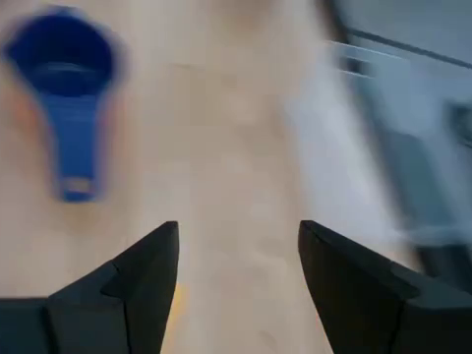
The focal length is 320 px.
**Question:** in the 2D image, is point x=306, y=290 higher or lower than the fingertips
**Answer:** lower

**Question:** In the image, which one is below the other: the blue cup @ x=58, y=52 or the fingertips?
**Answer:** the fingertips

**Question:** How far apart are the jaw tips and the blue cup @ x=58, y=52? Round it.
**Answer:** 20cm

